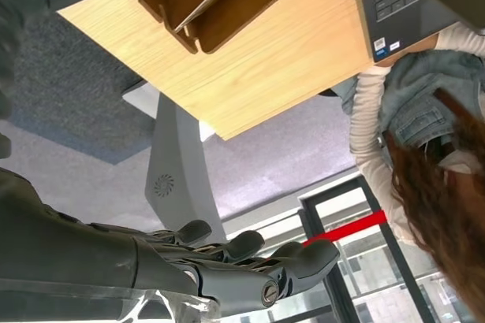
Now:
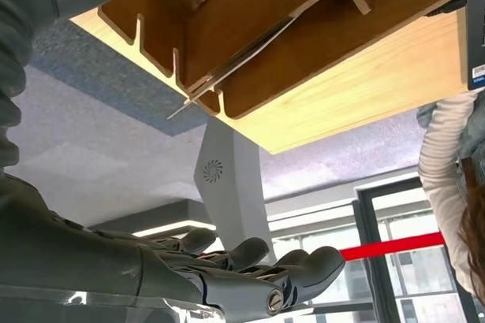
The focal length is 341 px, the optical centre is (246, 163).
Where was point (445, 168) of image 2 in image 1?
[371, 143]
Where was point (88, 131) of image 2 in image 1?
[23, 168]
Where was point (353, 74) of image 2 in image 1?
[286, 52]
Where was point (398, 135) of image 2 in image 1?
[330, 140]
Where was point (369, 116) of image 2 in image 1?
[303, 93]
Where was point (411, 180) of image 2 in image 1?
[347, 183]
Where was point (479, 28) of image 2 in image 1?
[372, 6]
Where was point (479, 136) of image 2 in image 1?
[391, 112]
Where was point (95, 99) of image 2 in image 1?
[29, 132]
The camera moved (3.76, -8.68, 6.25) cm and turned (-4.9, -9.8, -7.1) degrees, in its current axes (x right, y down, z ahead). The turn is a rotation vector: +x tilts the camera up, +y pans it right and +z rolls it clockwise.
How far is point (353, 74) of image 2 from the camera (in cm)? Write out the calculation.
Same point in image 1: (286, 52)
Lens distortion: small
With the camera's turn undone = (286, 52) rotated by (4.9, 9.8, 7.1) degrees = (366, 24)
Parallax in y = 24 - 74 = -50 px
Pixels from centre = 24 - 163 = -139 px
Depth = (focal length * move down - pixels from centre * move ahead) / parallax = (341 * (-8.68) - (-139) * 6.25) / (-50) = (-2959.88 - (-868.75)) / (-50) = -2091.13 / (-50) = 41.8 cm
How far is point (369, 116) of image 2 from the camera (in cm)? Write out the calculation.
Same point in image 1: (303, 93)
Lens distortion: small
With the camera's turn undone = (303, 93) rotated by (4.9, 9.8, 7.1) degrees = (378, 70)
Parallax in y = 70 - 116 = -46 px
Pixels from centre = 70 - 163 = -93 px
Depth = (focal length * move down - pixels from centre * move ahead) / parallax = (341 * (-8.68) - (-93) * 6.25) / (-46) = (-2959.88 - (-581.25)) / (-46) = -2378.63 / (-46) = 51.7 cm
